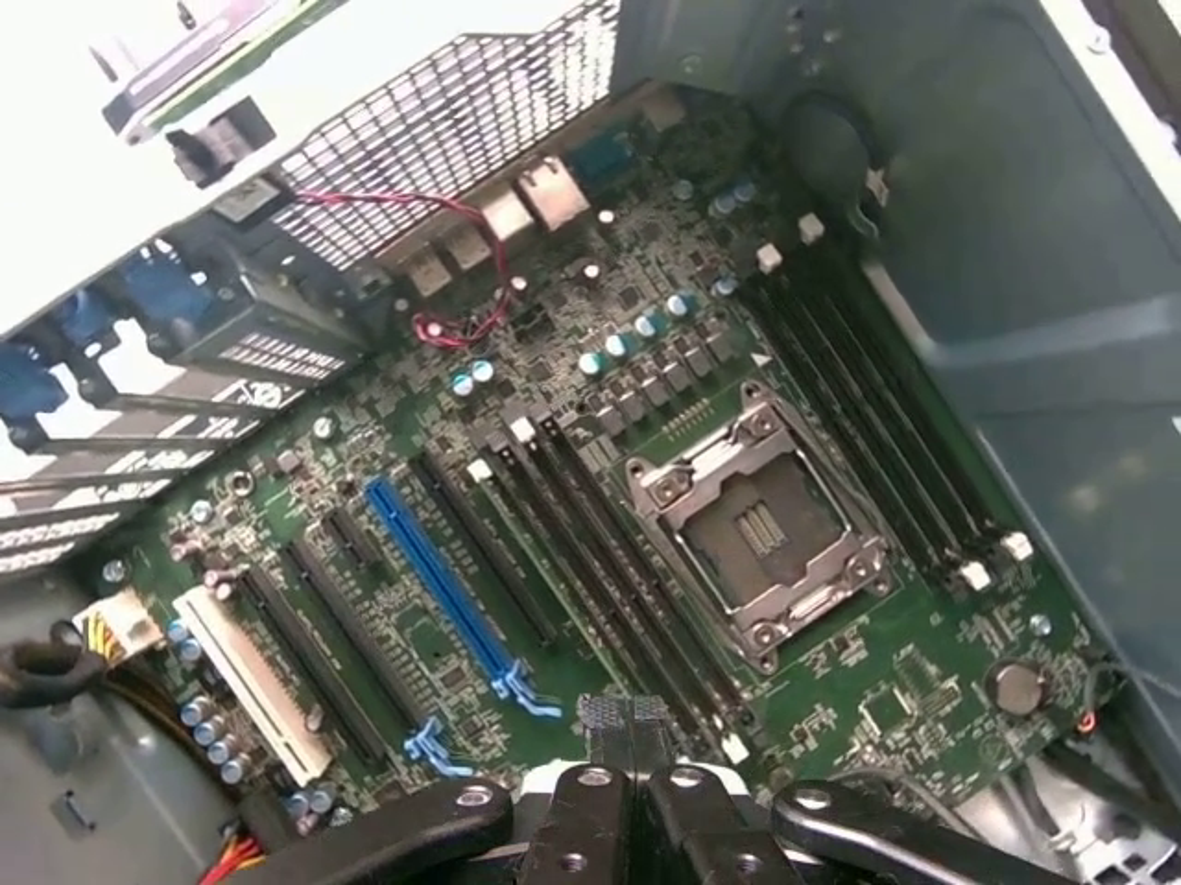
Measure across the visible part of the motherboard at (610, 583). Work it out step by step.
Real size ~ 30.0 cm
Endpoints: (319, 786), (921, 369)
Size in pixels = sqrt((921 - 319)**2 + (786 - 369)**2) = 732 px
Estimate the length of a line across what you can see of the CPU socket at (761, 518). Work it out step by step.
Real size ~ 8.5 cm
Endpoints: (706, 438), (825, 611)
Size in pixels = sqrt((825 - 706)**2 + (611 - 438)**2) = 210 px
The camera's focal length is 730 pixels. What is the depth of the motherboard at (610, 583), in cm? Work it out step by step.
Distance from the camera = focal length * real size / size in pixels = 730 * 30.0 / 732 = 29.9 cm
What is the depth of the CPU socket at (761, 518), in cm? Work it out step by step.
Distance from the camera = focal length * real size / size in pixels = 730 * 8.5 / 210 = 29.5 cm
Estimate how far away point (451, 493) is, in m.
0.28
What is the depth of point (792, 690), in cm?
29.9
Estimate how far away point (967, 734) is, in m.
0.30
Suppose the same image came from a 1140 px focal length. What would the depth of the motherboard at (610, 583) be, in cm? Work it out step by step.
Distance from the camera = focal length * real size / size in pixels = 1140 * 30.0 / 732 = 46.7 cm
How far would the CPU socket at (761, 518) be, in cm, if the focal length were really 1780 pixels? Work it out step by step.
Distance from the camera = focal length * real size / size in pixels = 1780 * 8.5 / 210 = 72.0 cm
